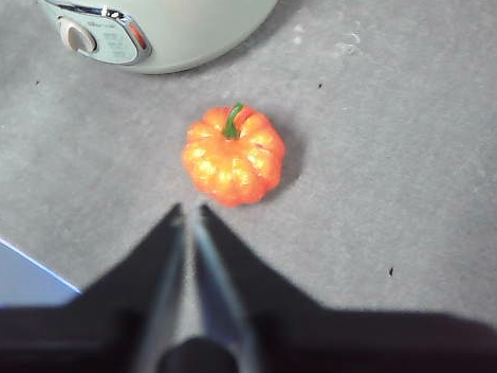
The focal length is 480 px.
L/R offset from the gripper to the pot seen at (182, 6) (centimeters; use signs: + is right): -0.6
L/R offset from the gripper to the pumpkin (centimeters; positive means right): +3.3
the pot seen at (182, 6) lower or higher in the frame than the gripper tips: higher
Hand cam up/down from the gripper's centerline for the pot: up
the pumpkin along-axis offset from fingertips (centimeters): 21.6
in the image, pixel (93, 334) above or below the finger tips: below
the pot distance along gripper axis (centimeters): 27.3
